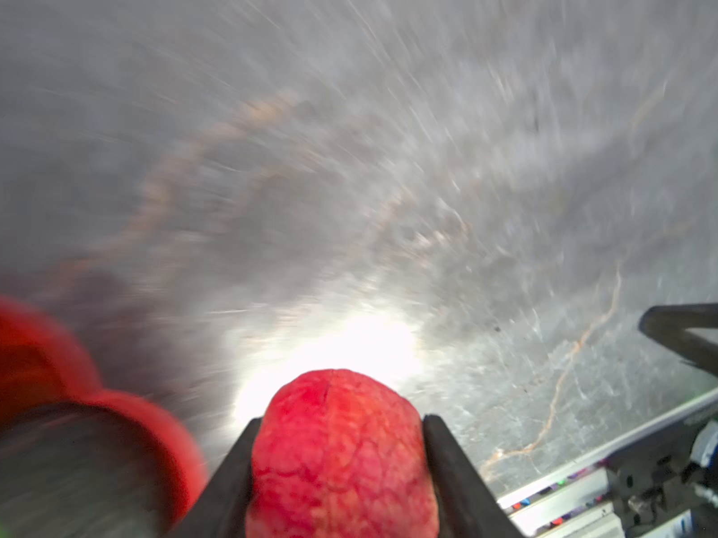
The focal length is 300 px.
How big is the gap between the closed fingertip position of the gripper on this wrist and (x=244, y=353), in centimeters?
11.1

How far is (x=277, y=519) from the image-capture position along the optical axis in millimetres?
64

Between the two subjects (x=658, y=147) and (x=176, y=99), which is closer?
(x=176, y=99)

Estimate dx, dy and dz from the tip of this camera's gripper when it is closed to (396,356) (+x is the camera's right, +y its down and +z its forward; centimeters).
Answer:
(3.3, 0.6, 11.5)

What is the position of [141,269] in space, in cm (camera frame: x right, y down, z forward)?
(-12.7, 0.0, 16.6)

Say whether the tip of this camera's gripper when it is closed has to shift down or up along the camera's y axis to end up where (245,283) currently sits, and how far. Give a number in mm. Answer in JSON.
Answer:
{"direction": "up", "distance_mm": 41}

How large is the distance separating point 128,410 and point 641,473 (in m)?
0.367

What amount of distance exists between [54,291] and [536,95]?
320 millimetres

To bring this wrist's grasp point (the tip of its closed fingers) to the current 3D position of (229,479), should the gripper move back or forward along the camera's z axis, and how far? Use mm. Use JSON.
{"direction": "back", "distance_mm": 30}

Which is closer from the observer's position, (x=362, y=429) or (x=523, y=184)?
(x=362, y=429)

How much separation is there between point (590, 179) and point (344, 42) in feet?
0.633

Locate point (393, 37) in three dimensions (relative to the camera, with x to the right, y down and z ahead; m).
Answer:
(0.020, -0.133, 0.186)

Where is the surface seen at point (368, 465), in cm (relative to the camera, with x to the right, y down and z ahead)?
(0.2, 4.0, 6.6)

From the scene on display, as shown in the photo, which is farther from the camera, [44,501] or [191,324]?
[191,324]

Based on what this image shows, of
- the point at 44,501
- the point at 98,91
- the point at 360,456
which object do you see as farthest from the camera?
the point at 98,91

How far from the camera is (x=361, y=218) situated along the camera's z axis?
193 mm

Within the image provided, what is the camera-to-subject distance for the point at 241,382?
187 millimetres

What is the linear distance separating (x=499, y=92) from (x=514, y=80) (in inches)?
0.50

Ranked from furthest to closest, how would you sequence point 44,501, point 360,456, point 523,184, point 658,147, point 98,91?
point 658,147, point 523,184, point 98,91, point 44,501, point 360,456

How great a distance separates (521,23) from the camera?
0.669 ft

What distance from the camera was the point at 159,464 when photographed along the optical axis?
137 millimetres

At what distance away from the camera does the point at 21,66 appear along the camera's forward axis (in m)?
0.143

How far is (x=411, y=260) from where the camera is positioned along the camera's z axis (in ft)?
0.670

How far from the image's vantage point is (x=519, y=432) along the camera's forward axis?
0.239 meters

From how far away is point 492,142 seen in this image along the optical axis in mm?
208

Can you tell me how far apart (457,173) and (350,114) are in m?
0.079

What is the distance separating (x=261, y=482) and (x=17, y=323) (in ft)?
0.439
